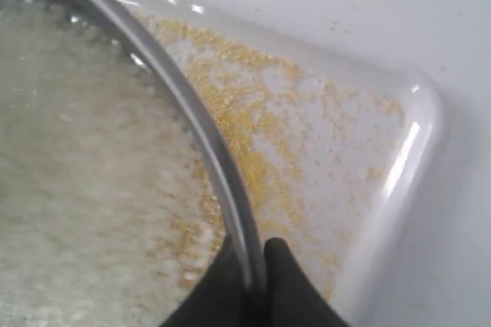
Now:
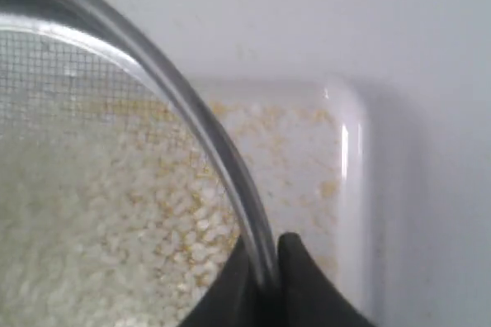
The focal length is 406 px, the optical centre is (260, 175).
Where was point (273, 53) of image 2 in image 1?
[364, 33]
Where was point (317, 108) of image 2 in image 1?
[389, 97]
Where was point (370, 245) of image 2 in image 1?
[400, 238]
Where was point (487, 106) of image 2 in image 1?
out of view
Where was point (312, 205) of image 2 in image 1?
[357, 186]
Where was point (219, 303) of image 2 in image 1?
on the gripper
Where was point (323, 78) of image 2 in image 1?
[404, 71]
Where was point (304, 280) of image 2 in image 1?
on the gripper
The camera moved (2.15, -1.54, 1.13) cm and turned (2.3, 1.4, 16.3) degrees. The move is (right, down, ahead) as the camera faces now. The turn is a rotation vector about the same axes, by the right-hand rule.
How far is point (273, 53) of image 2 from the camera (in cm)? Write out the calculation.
Match in image 1: (364, 33)
Lens distortion: small
With the camera's turn undone = (364, 33) rotated by (-2.3, -1.4, -16.3) degrees = (311, 30)
Shift in x = 311 - 273 = 38 px
Pixels from centre = 311 - 260 = 51 px
Depth = (focal length * move right - pixels from centre * move ahead) / shift = (406 * 2.15 - 51 * 1.13) / 38 = (872.9 - 57.63) / 38 = 815.27 / 38 = 21.5 cm
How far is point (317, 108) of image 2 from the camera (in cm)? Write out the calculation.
Match in image 1: (389, 97)
Lens distortion: small
With the camera's turn undone = (389, 97) rotated by (-2.3, -1.4, -16.3) degrees = (353, 83)
Shift in x = 353 - 317 = 36 px
Pixels from centre = 353 - 260 = 93 px
Depth = (focal length * move right - pixels from centre * move ahead) / shift = (406 * 2.15 - 93 * 1.13) / 36 = (872.9 - 105.09) / 36 = 767.81 / 36 = 21.3 cm
